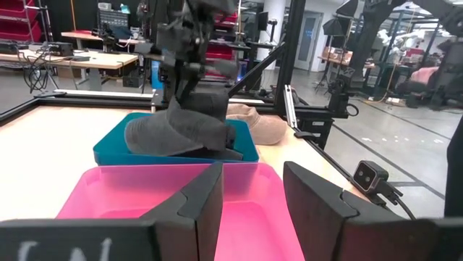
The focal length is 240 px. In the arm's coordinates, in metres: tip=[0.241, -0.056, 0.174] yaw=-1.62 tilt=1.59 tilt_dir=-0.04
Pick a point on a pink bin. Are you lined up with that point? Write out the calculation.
Pink bin: pixel (246, 217)
Spot straight below the gripper: below the picture
Gap right in the picture ≈ 0.029 m
Gap up in the picture ≈ 0.191 m
Picture right, in the arm's axes = (cos(yaw), sin(yaw)) = (cos(-1.62), sin(-1.62)) = (-0.049, -0.999)
Picture up, in the arm's axes = (-sin(yaw), cos(yaw)) = (0.999, -0.049)
Move = gap right · picture right + gap up · picture up = 0.029 · (-0.049, -0.999) + 0.191 · (0.999, -0.049) = (0.189, -0.038) m
Target = tip + move = (0.241, -0.056) + (0.189, -0.038) = (0.430, -0.094) m
Distance to move = √(0.189² + (-0.038)²) = 0.193 m
Lined up (within 0.02 m)? 0.193 ≥ 0.02, so no
